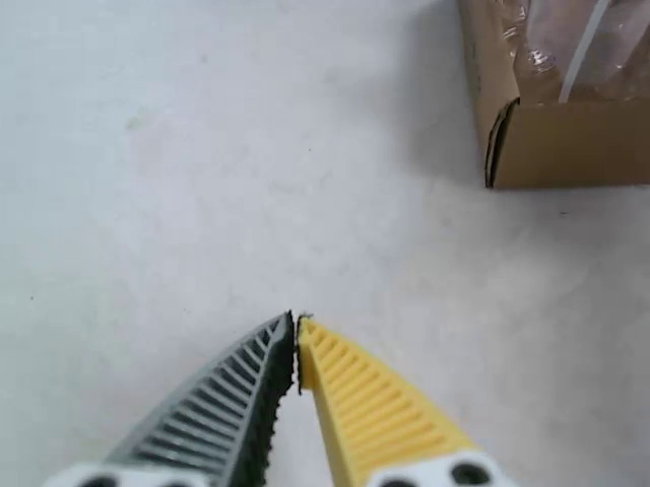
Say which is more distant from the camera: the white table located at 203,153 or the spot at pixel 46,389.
white table located at 203,153

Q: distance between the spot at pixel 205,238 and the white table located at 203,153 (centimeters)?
5.8

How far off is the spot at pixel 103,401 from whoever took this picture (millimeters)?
191

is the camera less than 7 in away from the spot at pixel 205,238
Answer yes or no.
no

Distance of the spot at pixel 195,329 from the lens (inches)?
7.9

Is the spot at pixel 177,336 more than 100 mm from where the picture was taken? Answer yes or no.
yes

